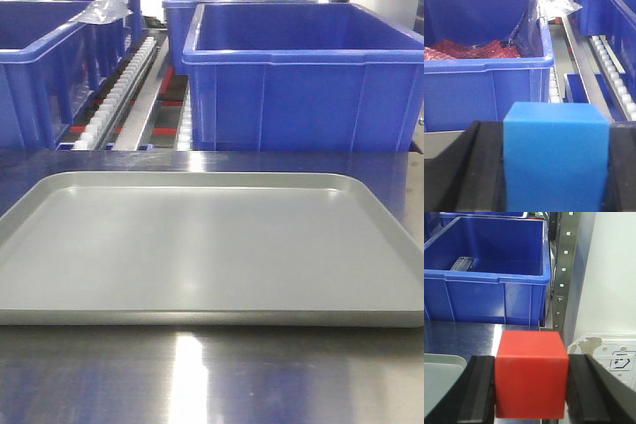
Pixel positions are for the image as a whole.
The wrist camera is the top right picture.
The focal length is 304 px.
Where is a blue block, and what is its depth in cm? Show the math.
Location: (556, 159)
Edges: (504, 161), (607, 161)
Size in pixels = 607 − 504 = 103 px
True size ≈ 3.3 cm
Depth = focal length × true size / size in pixels = 304 × 3.3 / 103 = 9.7 cm
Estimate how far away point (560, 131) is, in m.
0.09
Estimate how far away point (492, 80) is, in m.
0.53
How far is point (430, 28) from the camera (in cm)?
87.9
